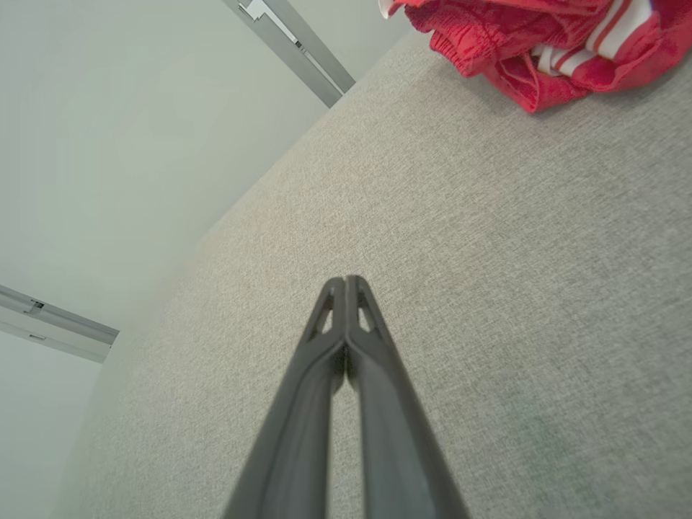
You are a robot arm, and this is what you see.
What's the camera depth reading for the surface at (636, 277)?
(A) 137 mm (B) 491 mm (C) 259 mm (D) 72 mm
(A) 137 mm
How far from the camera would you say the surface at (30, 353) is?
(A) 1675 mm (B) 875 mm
(B) 875 mm
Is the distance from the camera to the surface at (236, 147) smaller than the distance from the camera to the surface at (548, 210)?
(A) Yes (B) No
(B) No
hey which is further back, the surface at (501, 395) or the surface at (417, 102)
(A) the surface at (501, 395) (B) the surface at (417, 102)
(B) the surface at (417, 102)
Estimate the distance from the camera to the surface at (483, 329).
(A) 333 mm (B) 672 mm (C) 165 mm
(C) 165 mm
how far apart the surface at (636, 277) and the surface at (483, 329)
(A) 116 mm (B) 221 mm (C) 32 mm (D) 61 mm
(D) 61 mm
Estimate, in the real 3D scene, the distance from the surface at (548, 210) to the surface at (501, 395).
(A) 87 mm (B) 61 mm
(A) 87 mm
